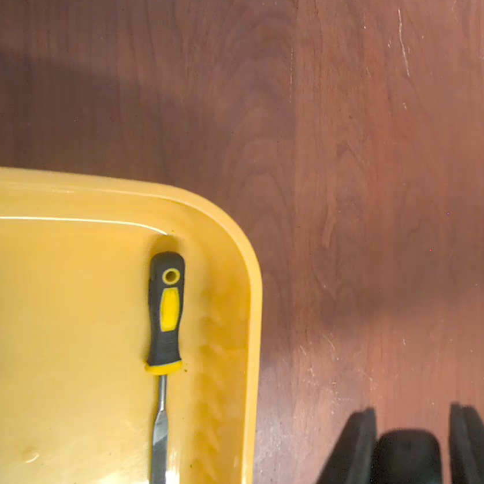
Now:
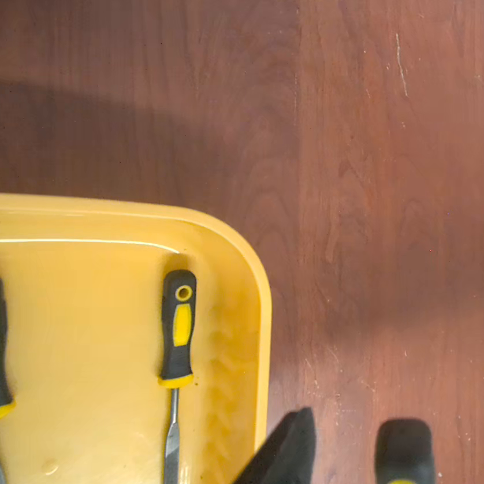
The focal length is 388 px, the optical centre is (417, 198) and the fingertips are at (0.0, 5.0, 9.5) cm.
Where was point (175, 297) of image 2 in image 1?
[162, 281]
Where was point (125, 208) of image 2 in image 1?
[108, 185]
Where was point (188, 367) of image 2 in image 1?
[176, 353]
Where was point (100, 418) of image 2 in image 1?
[83, 405]
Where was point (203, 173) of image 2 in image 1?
[192, 151]
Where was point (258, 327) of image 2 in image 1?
[248, 313]
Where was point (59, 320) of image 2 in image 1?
[38, 302]
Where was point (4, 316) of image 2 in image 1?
out of view
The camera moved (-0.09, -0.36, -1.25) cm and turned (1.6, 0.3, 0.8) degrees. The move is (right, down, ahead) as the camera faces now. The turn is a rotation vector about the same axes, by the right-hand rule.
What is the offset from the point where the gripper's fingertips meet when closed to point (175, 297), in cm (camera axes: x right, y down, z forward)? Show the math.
Match in image 1: (162, 281)
Lens distortion: small
With the camera's turn undone = (162, 281) rotated by (-1.6, -0.3, -0.8) degrees = (159, 296)
Disparity in x = 159 − 175 = -16 px
Pixels from centre = 159 − 417 = -258 px
Depth = (focal length × move right − pixels from centre × move ahead) / disparity = (388 × (-0.09) − (-258) × (-1.25)) / (-16) = (-34.92 − 322.5) / (-16) = -357.42 / (-16) = 22.3 cm
Right of the camera ≈ -13.9 cm
Down from the camera ≈ 5.4 cm
From the fingertips = (right, down, depth) − fingertips = (-13.9, 5.4, 22.3) − (0.0, 5.0, 9.5) = (-13.9, 0.4, 12.8) cm
Would the fingertips close on that exact spot? no
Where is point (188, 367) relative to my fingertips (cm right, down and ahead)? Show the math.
Match in image 1: (176, 353)
Lens distortion: small
With the camera's turn undone = (176, 353) rotated by (-1.6, -0.3, -0.8) degrees = (173, 370)
Disparity in x = 173 − 188 = -15 px
Pixels from centre = 173 − 417 = -244 px
Depth = (focal length × move right − pixels from centre × move ahead) / disparity = (388 × (-0.09) − (-244) × (-1.25)) / (-15) = (-34.92 − 305) / (-15) = -339.92 / (-15) = 22.7 cm
Right of the camera ≈ -13.4 cm
Down from the camera ≈ 9.2 cm
From the fingertips = (right, down, depth) − fingertips = (-13.4, 9.2, 22.7) − (0.0, 5.0, 9.5) = (-13.4, 4.2, 13.2) cm
Would the fingertips close on that exact spot? no
